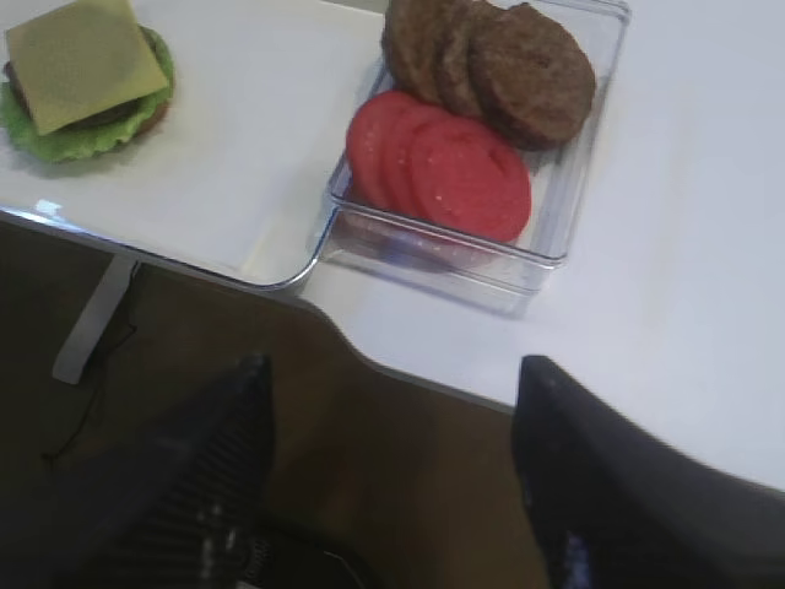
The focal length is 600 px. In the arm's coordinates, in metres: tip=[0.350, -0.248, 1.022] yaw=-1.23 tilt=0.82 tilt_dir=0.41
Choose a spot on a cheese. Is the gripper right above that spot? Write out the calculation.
Cheese: pixel (82, 60)
Where the gripper would land: (431, 539)
Gap right in the picture ≈ -0.209 m
Gap up in the picture ≈ 0.255 m
Picture right, in the arm's axes = (cos(yaw), sin(yaw)) = (cos(-1.23), sin(-1.23)) = (0.334, -0.942)
Picture up, in the arm's axes = (-sin(yaw), cos(yaw)) = (0.942, 0.334)
Move = gap right × picture right + gap up × picture up = -0.209 × (0.334, -0.942) + 0.255 × (0.942, 0.334) = (0.170, 0.282) m
Goal = tip + move = (0.350, -0.248) + (0.170, 0.282) = (0.520, 0.034) m
Length of the move = √(0.170² + 0.282²) = 0.329 m
Lined up (within 0.02 m)? 0.329 ≥ 0.02, so no
